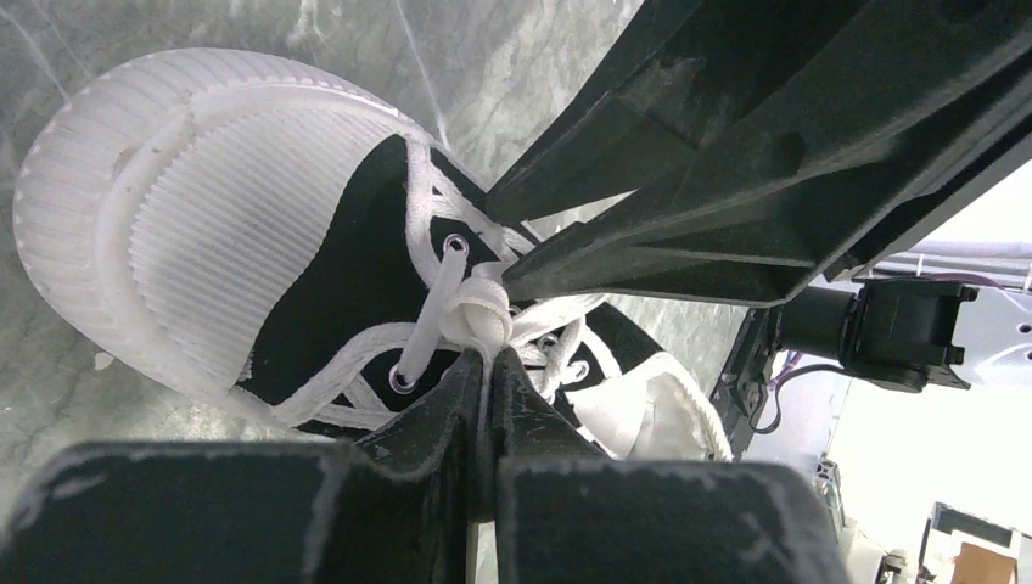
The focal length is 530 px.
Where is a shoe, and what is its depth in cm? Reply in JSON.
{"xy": [259, 240], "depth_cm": 11.4}
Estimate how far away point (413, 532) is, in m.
0.050
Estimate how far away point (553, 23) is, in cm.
22.5
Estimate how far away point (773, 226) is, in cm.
13.0
